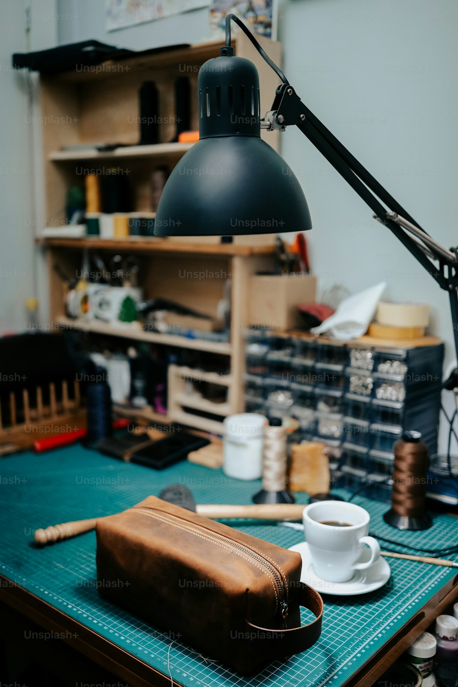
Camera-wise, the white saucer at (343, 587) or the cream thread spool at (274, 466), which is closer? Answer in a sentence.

Of the white saucer at (343, 587) and the cream thread spool at (274, 466), the shallower in depth is the white saucer.

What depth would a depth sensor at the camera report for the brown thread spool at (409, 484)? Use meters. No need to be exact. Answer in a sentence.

The estimated depth of the brown thread spool at (409, 484) from the camera is 1.5 m.

